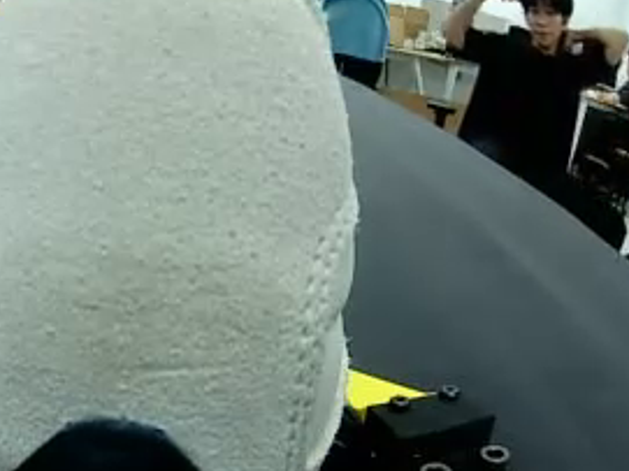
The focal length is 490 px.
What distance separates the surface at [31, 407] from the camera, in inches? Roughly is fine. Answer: 2 inches
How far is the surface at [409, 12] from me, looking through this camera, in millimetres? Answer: 2960 millimetres
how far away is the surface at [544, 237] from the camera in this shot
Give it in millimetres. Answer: 339 millimetres
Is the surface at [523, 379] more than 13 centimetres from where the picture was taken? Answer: yes
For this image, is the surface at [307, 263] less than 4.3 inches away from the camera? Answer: yes
